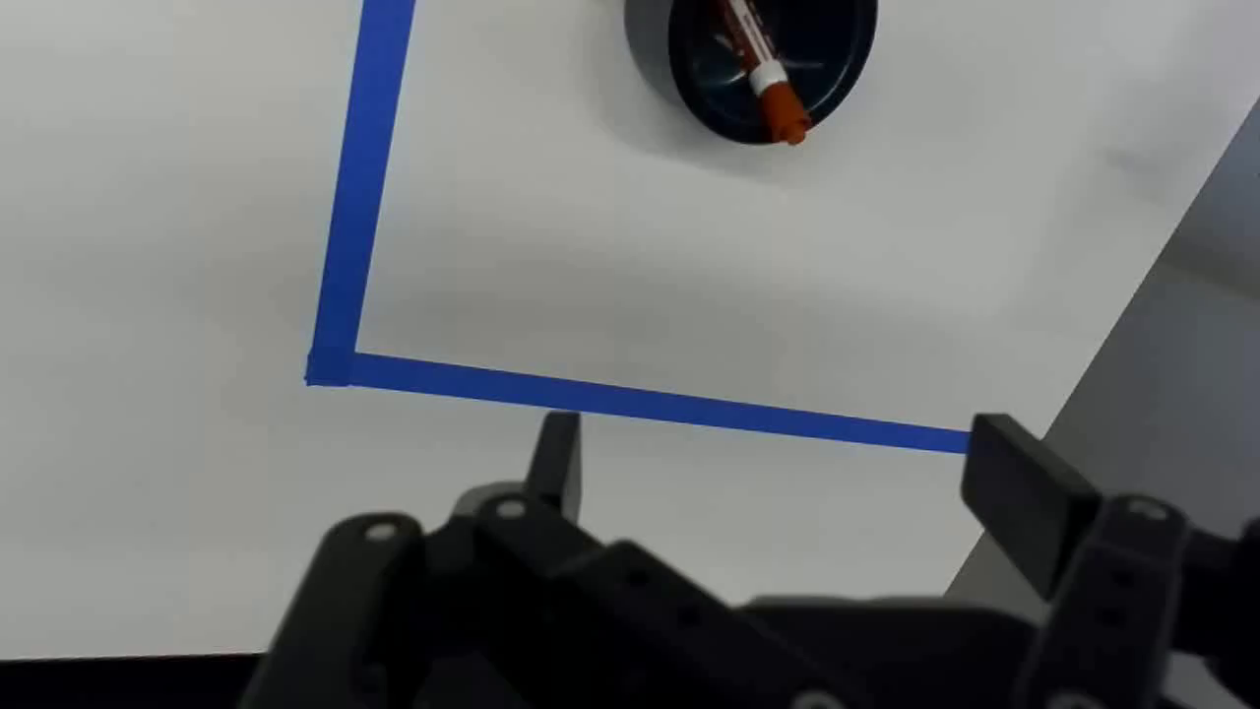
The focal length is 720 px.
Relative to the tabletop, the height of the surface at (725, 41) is 5 centimeters.
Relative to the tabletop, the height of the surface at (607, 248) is 0 centimeters.
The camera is 42 centimeters above the tabletop.
